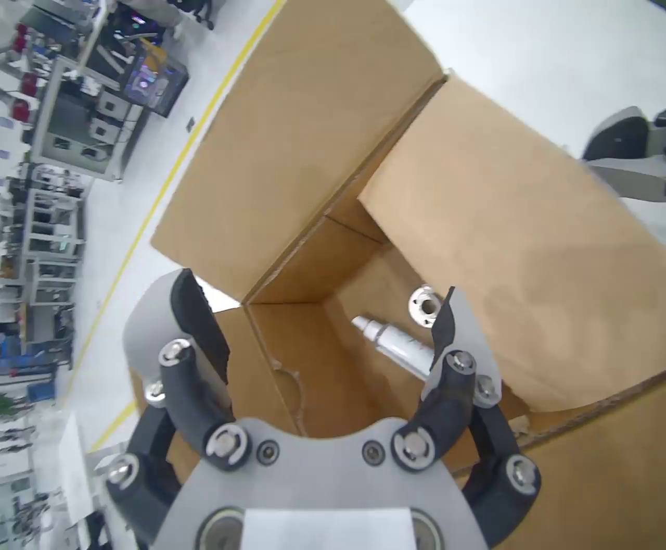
distance from camera to the spot at pixel [442, 181]: 0.195 m
the spot at pixel [348, 247] depth from viewpoint: 0.329 m
foreground pick, the spot at pixel [453, 215] vs the spot at pixel [150, 75]: The spot at pixel [453, 215]
measured depth of the spot at pixel [342, 151]: 0.234 m
the spot at pixel [259, 186] to the spot at pixel [150, 75] dist: 2.761 m
the spot at pixel [259, 186] z-depth: 0.251 m
depth to the spot at pixel [101, 142]: 2.517 m
